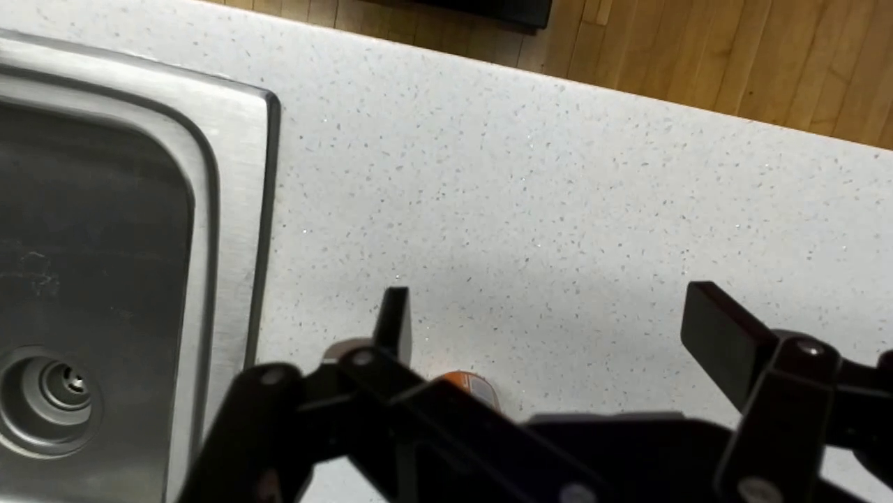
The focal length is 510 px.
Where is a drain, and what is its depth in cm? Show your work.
Pixel: (47, 397)
Edges: (49, 354), (49, 455)
Apparent size = 455 - 354 = 101 px
True size ≈ 9.6 cm
Distance from the camera = focal length * true size / apparent size = 510 * 9.6 / 101 = 48.5 cm
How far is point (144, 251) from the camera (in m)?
0.444
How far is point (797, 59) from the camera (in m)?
1.105
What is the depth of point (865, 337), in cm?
37.5
